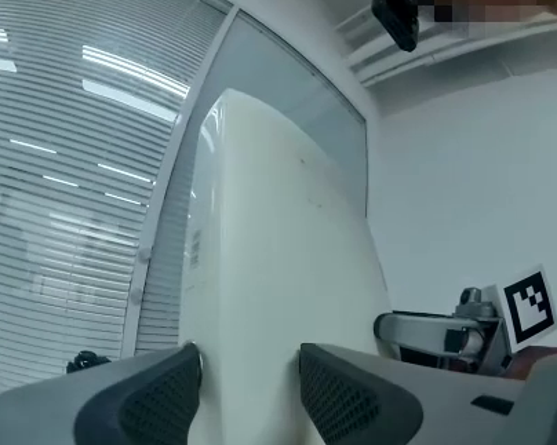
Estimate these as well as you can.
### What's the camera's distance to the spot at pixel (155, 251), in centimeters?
47.3 centimeters

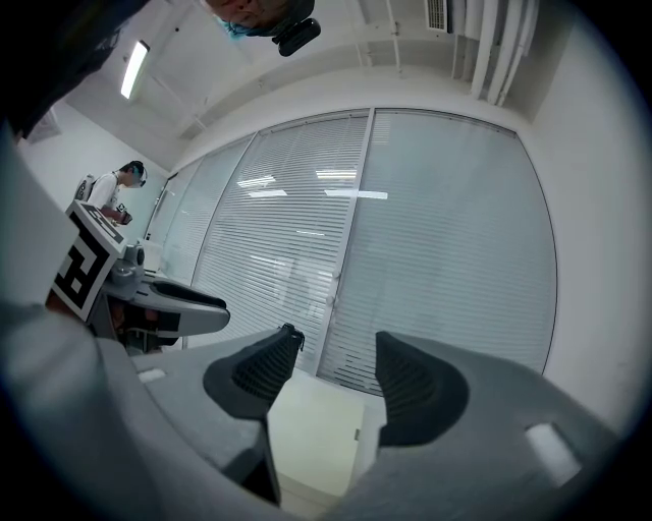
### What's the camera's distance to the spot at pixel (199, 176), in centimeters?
136.1 centimeters

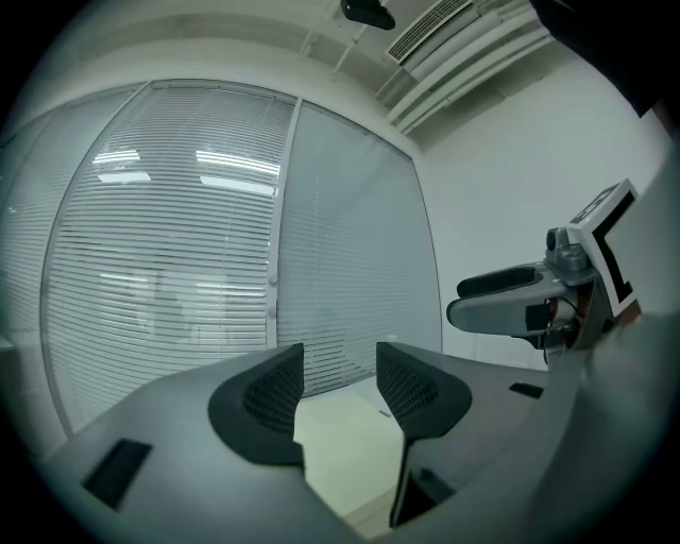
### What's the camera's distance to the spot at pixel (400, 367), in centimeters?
7.1 centimeters

